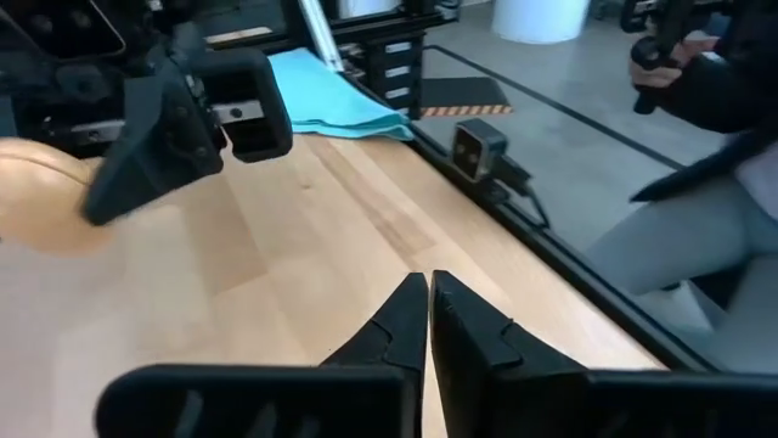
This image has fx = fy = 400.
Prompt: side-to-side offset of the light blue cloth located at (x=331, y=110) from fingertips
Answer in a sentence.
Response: It's 9 cm left.

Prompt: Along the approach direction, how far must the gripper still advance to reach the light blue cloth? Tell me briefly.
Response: 40 cm from the fingertips.

